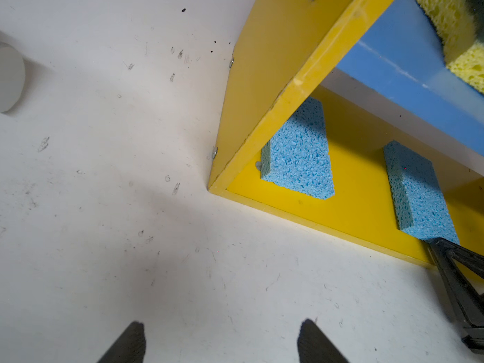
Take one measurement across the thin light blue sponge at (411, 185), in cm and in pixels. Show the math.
True size: about 12.2 cm
Edges: (396, 141), (430, 238)
Apparent size = sqrt((430 - 396)^2 + (238 - 141)^2) = 103 px
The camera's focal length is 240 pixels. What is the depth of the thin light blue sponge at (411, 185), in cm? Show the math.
Distance from the camera = focal length * true size / apparent size = 240 * 12.2 / 103 = 28.4 cm
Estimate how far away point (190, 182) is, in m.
0.205
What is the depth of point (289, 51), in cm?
12.1
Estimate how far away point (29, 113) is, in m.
0.175
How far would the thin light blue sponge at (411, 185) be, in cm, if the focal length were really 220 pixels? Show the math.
Distance from the camera = focal length * true size / apparent size = 220 * 12.2 / 103 = 26.1 cm
